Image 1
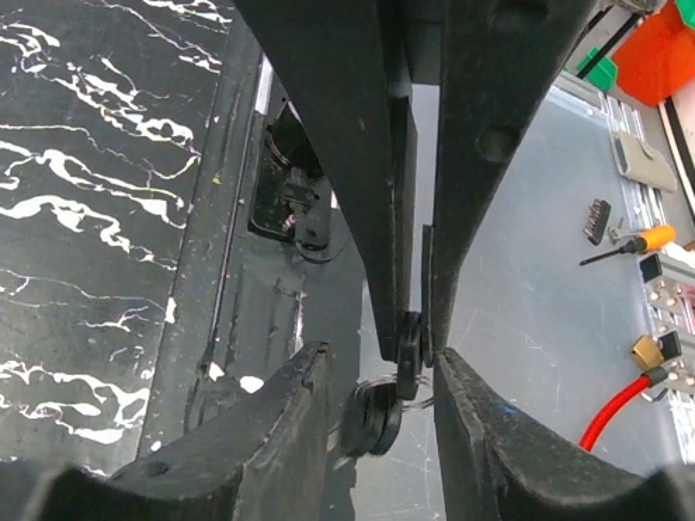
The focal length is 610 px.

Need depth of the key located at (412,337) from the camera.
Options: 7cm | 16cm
16cm
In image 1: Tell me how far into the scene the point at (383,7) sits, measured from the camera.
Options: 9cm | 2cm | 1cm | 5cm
9cm
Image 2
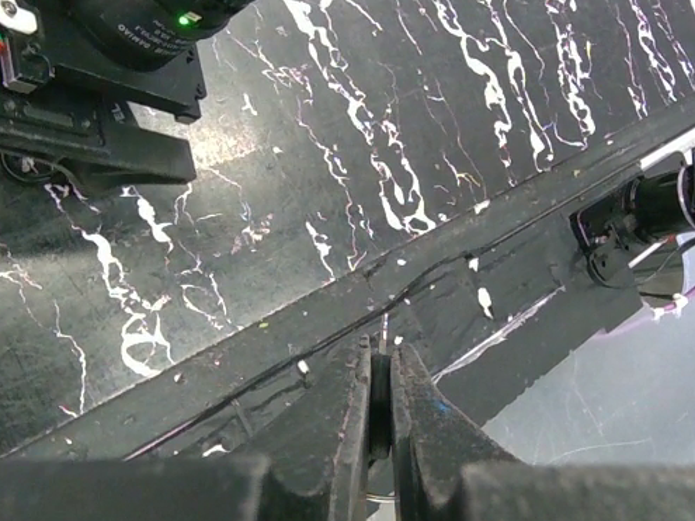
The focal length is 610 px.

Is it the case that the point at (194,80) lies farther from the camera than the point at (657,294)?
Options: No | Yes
No
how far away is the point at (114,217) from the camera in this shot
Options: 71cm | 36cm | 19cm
36cm
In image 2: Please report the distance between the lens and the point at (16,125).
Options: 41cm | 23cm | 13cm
23cm
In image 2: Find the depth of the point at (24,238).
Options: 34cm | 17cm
34cm
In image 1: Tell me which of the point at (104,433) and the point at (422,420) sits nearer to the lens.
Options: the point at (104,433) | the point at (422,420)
the point at (104,433)
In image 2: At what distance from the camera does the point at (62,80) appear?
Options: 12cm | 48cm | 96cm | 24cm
24cm
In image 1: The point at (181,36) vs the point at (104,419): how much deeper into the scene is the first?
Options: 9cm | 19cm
19cm
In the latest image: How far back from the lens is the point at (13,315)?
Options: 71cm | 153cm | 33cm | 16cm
33cm
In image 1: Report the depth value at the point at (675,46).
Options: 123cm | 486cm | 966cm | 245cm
245cm
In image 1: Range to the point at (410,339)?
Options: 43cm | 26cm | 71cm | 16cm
16cm
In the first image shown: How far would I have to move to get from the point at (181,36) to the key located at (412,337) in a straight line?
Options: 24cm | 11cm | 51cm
51cm
